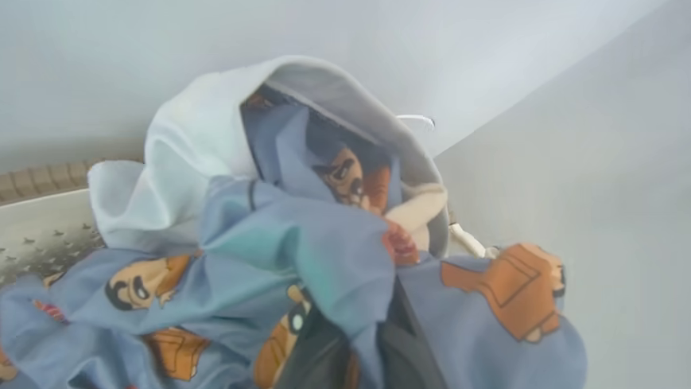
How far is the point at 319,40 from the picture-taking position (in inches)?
5.95

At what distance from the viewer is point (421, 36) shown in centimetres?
16.1

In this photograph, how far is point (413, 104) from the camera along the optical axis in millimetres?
224

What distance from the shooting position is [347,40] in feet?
0.505

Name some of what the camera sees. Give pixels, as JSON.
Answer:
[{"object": "clothes", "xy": [277, 247]}, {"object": "washing machine", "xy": [181, 24]}, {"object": "pale whitish cloth", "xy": [181, 160]}]

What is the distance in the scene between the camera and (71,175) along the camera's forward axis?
0.582 feet
